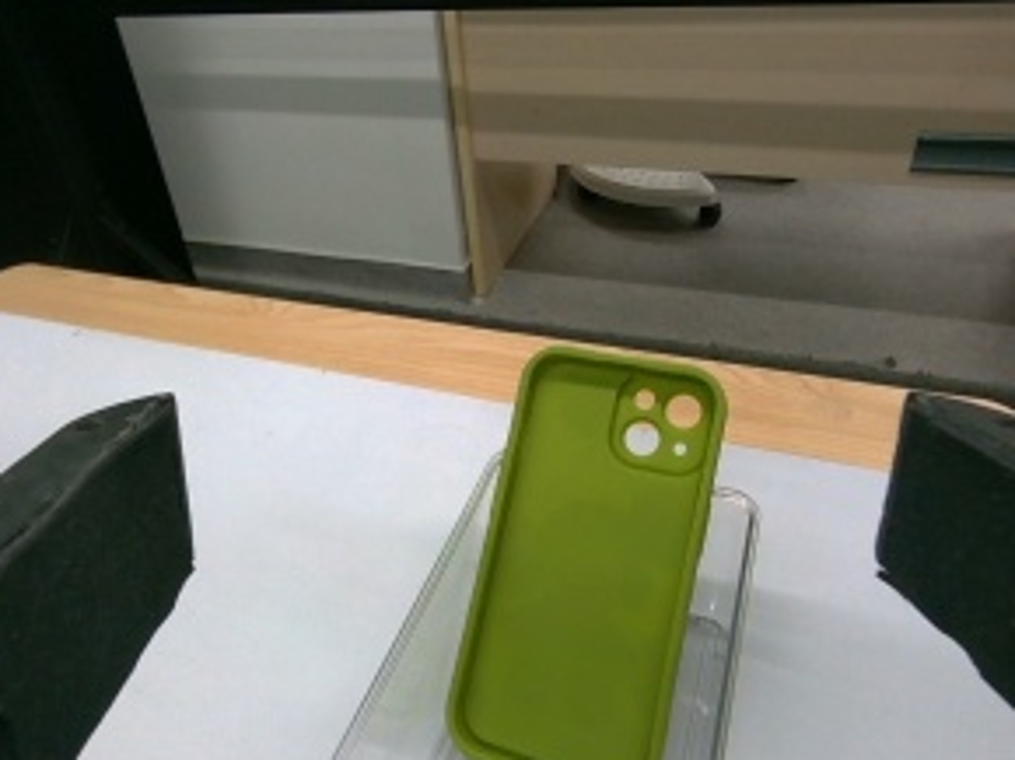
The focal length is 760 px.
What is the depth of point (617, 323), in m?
1.600
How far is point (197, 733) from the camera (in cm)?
29.4
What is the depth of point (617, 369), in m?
0.287
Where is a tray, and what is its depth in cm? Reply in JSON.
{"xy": [400, 754], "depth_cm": 25.4}
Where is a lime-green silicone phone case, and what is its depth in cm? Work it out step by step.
Location: (575, 628)
Edges: (485, 552), (687, 591)
Size in pixels = √((687 − 485)² + (591 − 552)²) = 206 px
Physical size ≈ 7.3 cm
Distance = focal length × physical size ÷ size in pixels = 760 × 7.3 ÷ 206 = 26.9 cm
